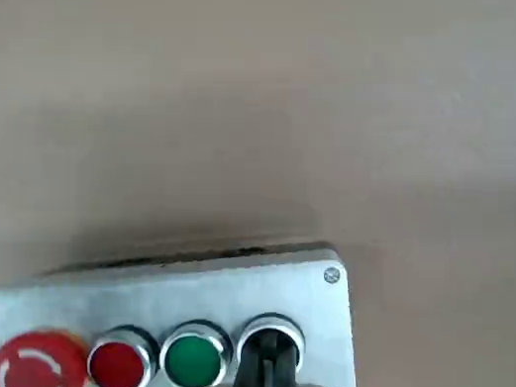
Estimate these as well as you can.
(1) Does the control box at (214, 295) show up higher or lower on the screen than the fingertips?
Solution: Higher.
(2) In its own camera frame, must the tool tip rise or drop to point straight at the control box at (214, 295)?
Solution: Up.
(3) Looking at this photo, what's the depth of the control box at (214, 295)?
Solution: About 0.168 meters.
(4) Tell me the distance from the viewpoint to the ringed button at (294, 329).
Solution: About 0.161 meters.
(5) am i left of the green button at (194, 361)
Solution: Nope.
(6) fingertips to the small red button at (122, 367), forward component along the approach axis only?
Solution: About 0.005 meters.
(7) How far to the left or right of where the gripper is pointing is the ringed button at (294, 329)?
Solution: Right by 0.009 meters.
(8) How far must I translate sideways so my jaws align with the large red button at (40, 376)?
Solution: Left by 0.095 meters.
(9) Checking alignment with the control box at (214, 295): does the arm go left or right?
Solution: Left.
